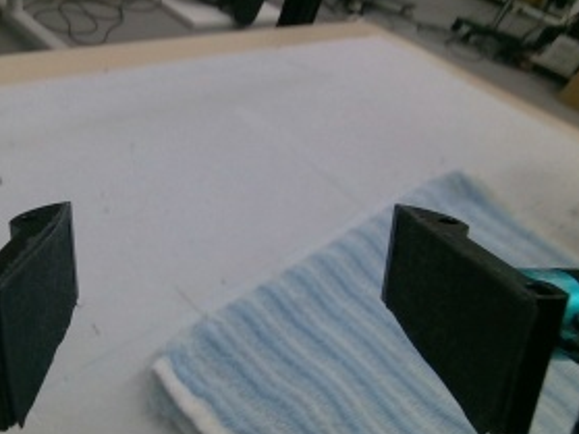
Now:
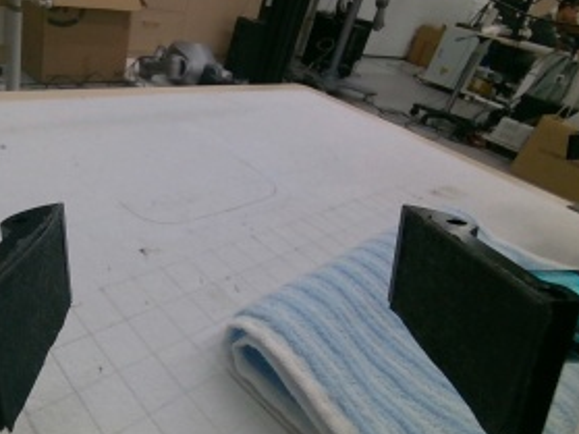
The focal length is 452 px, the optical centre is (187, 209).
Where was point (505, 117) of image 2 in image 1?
[560, 36]
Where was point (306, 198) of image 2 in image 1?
hidden
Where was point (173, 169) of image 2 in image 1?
[237, 200]
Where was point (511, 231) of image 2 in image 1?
out of view
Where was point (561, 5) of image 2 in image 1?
out of view
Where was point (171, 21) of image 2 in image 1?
out of view
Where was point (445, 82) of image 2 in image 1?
out of view
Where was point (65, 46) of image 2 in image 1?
out of view
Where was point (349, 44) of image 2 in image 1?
out of view
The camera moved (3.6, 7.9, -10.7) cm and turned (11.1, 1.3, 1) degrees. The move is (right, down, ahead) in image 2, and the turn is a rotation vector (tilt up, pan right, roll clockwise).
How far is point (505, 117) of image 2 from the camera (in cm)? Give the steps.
Match in image 1: (560, 36)
Lens distortion: small
Without the rotation = (560, 36) rotated by (-11.1, -1.3, -1) degrees = (522, 127)
Disparity in x = 522 - 505 = 17 px
Pixels from centre = 522 - 187 = 335 px
Depth = (focal length * move right - pixels from centre * move ahead) / disparity = (452 * 3.6 - 335 * (-10.7)) / 17 = (1627.2 - (-3584.5)) / 17 = 5211.7 / 17 = 306.6 cm
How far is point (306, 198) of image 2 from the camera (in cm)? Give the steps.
Match in image 1: hidden, so can't triangulate
Estimated depth ≈ 37.8 cm
